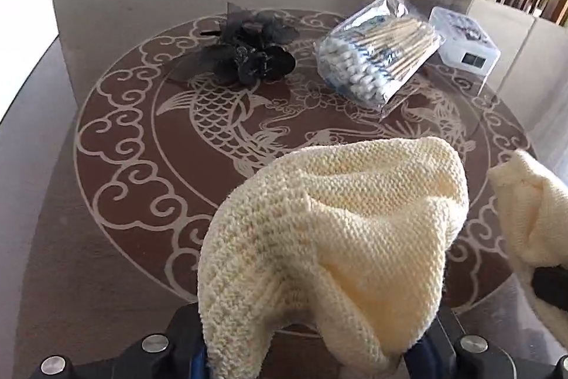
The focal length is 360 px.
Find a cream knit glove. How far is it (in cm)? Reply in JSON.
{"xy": [334, 240], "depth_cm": 7.9}
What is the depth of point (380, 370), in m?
0.08
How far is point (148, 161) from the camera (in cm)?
20.0
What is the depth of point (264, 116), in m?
0.24
